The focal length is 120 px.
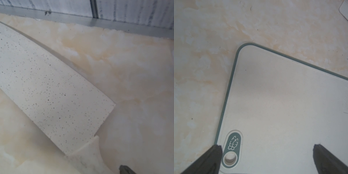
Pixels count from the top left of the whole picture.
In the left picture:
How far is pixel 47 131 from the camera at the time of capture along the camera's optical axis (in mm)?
120

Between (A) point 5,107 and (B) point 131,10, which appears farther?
(B) point 131,10

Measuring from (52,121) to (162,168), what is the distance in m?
0.11

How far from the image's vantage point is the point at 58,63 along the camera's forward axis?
14.0cm

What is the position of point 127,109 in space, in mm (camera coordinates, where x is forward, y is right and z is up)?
(135, 39, -22)

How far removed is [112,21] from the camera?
0.16 metres

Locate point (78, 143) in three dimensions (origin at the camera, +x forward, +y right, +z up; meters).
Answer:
(0.121, -0.009, -0.054)

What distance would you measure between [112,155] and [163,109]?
0.217ft

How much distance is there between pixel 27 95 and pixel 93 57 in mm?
86

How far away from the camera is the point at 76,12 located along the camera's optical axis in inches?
6.35

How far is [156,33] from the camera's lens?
0.525 feet

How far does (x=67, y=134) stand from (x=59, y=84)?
5.1cm

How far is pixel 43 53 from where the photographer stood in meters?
0.14

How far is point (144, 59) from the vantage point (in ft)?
0.50

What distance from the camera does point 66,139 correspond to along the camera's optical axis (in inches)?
4.73

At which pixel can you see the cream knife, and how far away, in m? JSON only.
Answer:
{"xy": [38, 85], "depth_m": 0.131}

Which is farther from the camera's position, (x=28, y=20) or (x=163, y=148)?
(x=28, y=20)
